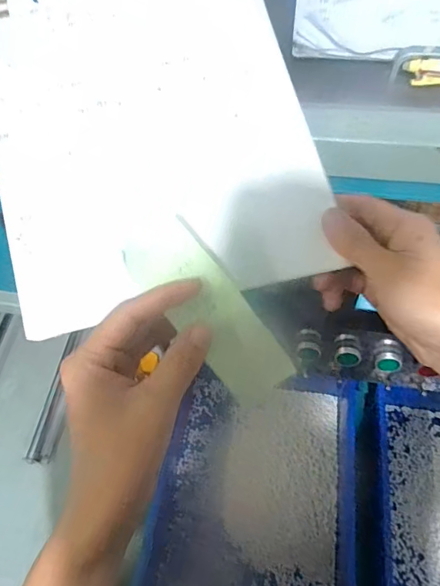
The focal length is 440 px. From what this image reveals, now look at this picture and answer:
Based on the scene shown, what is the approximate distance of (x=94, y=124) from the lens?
33.7cm

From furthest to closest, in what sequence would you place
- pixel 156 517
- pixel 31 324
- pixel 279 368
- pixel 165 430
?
pixel 156 517 → pixel 31 324 → pixel 279 368 → pixel 165 430

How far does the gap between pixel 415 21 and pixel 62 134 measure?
31.4cm

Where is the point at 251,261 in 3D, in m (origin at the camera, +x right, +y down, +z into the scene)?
(0.021, -0.022, 0.303)

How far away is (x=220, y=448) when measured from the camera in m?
0.739

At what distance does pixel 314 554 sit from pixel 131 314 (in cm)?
56.5

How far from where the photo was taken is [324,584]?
0.627 m

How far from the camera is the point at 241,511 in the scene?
27.19 inches

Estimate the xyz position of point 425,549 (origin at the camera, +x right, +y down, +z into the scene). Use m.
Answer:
(0.292, 0.364, 0.652)

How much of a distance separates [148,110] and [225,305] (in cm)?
17.4

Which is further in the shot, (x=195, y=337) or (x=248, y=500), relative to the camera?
(x=248, y=500)

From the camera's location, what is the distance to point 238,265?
0.303 meters

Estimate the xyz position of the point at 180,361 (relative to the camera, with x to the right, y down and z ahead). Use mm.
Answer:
(-22, 38, 246)

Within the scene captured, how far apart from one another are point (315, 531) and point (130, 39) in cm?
66.5

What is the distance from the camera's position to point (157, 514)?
0.683m

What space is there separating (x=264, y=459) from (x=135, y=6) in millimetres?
636

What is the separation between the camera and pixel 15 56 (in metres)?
0.365

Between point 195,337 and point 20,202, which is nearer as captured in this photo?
point 195,337

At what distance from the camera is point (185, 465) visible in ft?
2.380

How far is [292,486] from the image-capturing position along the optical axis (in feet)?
2.277

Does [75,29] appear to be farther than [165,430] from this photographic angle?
Yes

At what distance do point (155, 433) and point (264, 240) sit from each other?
14.4cm

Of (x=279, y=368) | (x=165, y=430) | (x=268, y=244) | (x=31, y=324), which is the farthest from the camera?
(x=31, y=324)
